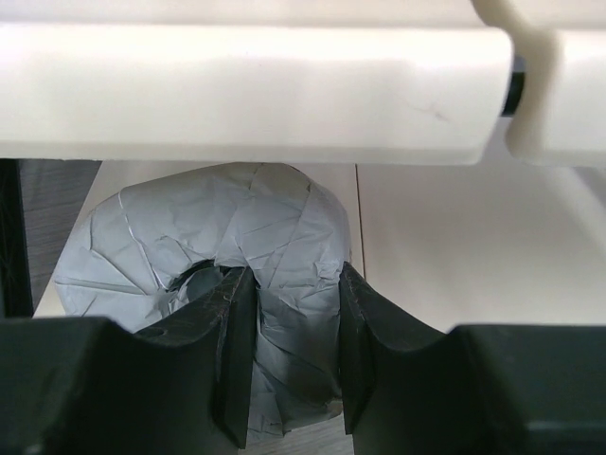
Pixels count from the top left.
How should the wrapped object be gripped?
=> Gently, to avoid tearing its outer layer.
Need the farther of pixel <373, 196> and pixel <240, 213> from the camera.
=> Pixel <373, 196>
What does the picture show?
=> Dark gripper fingers are at a crinkled, pale grey wrapped object beneath a smooth cream-coloured bar.
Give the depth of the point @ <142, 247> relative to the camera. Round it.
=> 0.13 metres
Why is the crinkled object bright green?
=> The crinkled object is actually pale grey, not bright green.
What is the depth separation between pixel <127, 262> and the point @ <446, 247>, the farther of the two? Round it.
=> 0.16 metres
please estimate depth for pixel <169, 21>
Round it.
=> 0.07 metres
